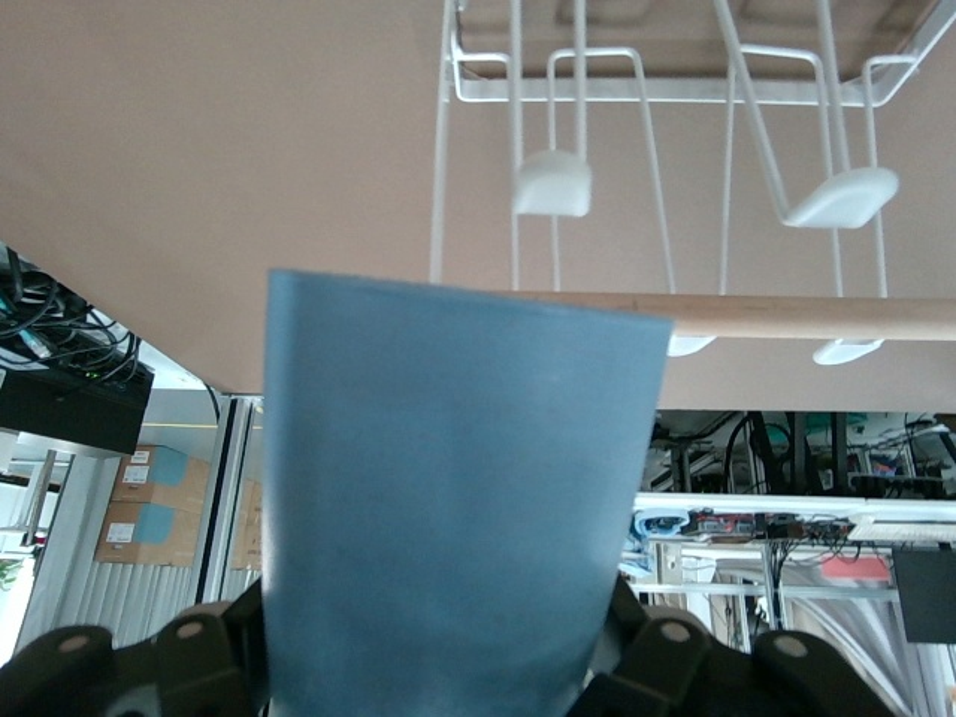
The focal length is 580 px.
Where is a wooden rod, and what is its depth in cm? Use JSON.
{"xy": [807, 317], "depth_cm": 18.4}
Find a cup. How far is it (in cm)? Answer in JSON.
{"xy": [456, 510], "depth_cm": 9.3}
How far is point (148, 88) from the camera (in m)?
0.33
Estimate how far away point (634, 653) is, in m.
0.10
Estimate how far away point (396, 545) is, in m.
0.10
